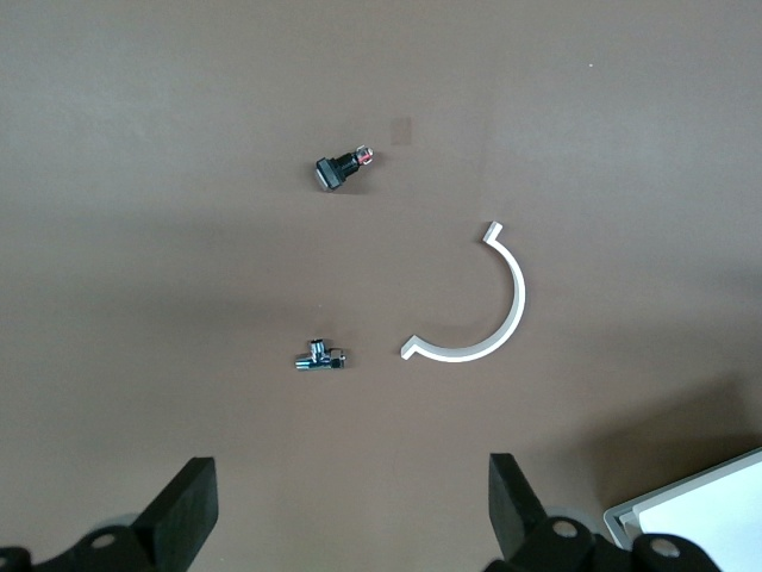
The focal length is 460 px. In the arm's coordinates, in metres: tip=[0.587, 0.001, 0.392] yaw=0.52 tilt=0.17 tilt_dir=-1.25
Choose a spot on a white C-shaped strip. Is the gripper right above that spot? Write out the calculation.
White C-shaped strip: pixel (413, 346)
Spot straight below the gripper: (386, 259)
Offset right in the picture: about 0.031 m
Offset up in the picture: about -0.103 m
Picture right, in the arm's axes = (cos(yaw), sin(yaw)) = (cos(0.52), sin(0.52)) = (0.868, 0.497)
Picture up, in the arm's axes = (-sin(yaw), cos(yaw)) = (-0.497, 0.868)
Move = offset right * picture right + offset up * picture up = 0.031 * (0.868, 0.497) + (-0.103) * (-0.497, 0.868) = (0.078, -0.074) m
Goal = tip + move = (0.587, 0.001) + (0.078, -0.074) = (0.665, -0.073) m
Length of the move = sqrt(0.078^2 + (-0.074)^2) = 0.108 m
Lined up (within 0.02 m)? 0.108 >= 0.02, so no
